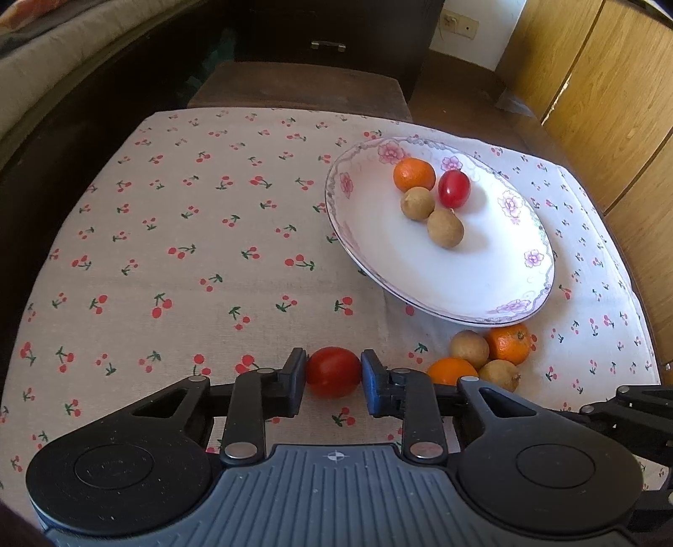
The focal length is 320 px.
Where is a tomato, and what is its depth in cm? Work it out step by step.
Position in the image: (332, 371)
Opposite edges: (334, 346), (334, 398)
Span in pixels = 398 - 346 = 52 px
Physical span ≈ 2.4 cm
Distance = focal length × physical span / span in pixels = 320 × 2.4 / 52 = 14.8 cm
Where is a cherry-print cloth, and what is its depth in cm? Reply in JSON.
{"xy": [189, 236], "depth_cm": 20.2}
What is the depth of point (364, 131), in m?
0.300
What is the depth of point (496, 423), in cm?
6.6
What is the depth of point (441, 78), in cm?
104.0
